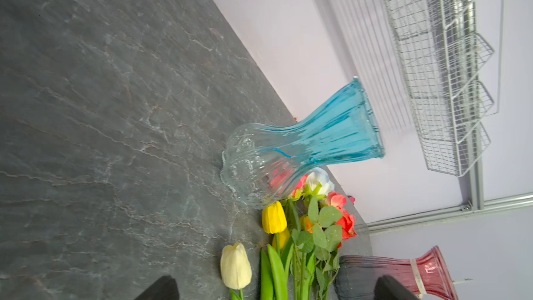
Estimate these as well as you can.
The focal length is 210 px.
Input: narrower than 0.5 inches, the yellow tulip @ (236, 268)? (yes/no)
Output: No
